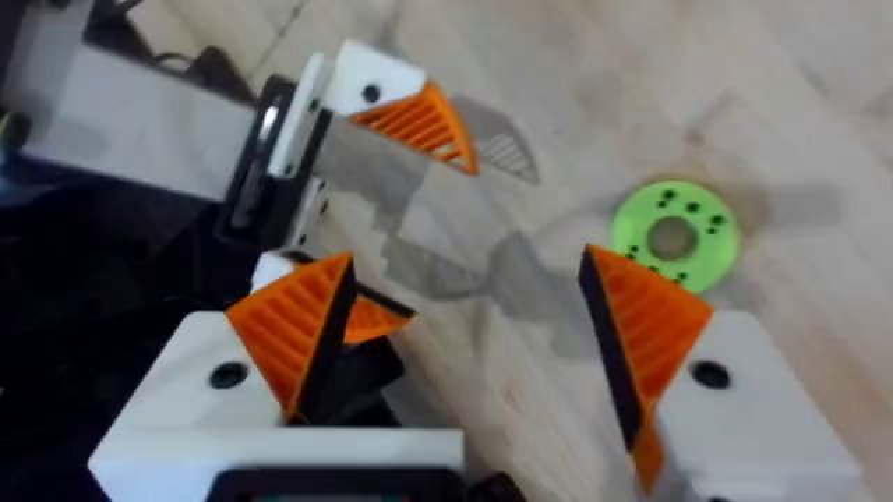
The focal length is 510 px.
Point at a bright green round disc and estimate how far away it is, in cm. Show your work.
Location: (674, 229)
Edge pixels: (625, 201), (734, 259)
Apparent size = sqrt((734 - 625)^2 + (259 - 201)^2) = 123 px
Actual size ≈ 8.7 cm
Distance = focal length * actual size / apparent size = 510 * 8.7 / 123 = 36.1 cm
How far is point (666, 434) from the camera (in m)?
0.11
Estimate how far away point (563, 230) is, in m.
0.43
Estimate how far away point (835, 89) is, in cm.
36.1
